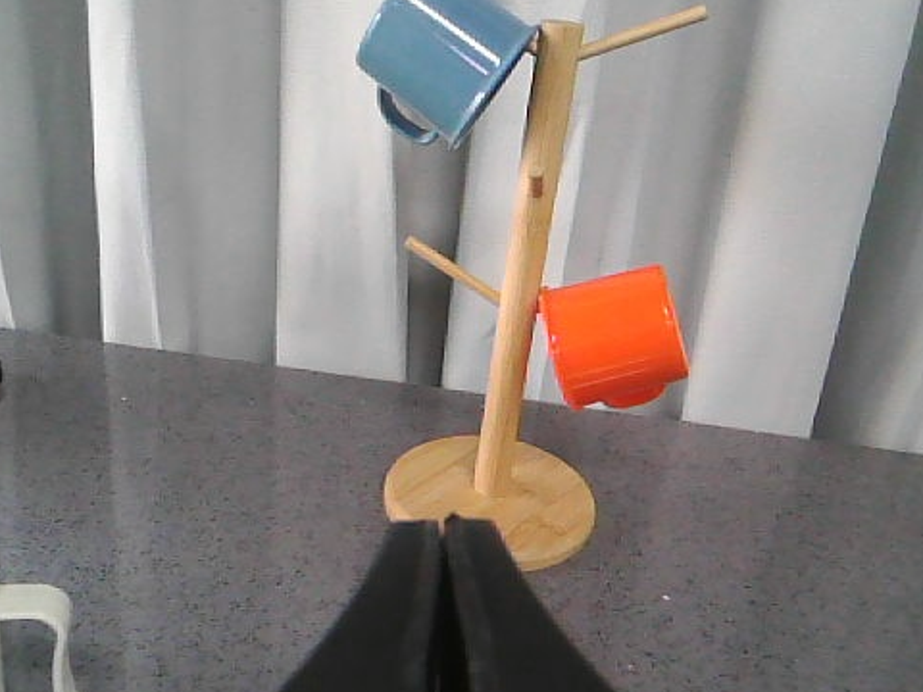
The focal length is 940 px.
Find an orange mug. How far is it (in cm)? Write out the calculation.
Pixel: (612, 325)
Opposite edges: (599, 279), (631, 406)
Size in pixels = sqrt((631 - 599)^2 + (406 - 279)^2) = 131 px
True size: about 7.3 cm
Distance = focal length * true size / size in pixels = 940 * 7.3 / 131 = 52.4 cm
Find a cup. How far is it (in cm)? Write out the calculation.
Pixel: (441, 47)
Opposite edges: (375, 17), (491, 96)
Size in pixels = sqrt((491 - 375)^2 + (96 - 17)^2) = 140 px
True size: about 6.9 cm
Distance = focal length * true size / size in pixels = 940 * 6.9 / 140 = 46.3 cm
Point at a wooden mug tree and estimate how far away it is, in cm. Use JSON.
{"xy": [493, 477], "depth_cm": 57.3}
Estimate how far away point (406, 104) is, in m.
0.483
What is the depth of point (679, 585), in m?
0.539
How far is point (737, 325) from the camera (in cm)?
67.1
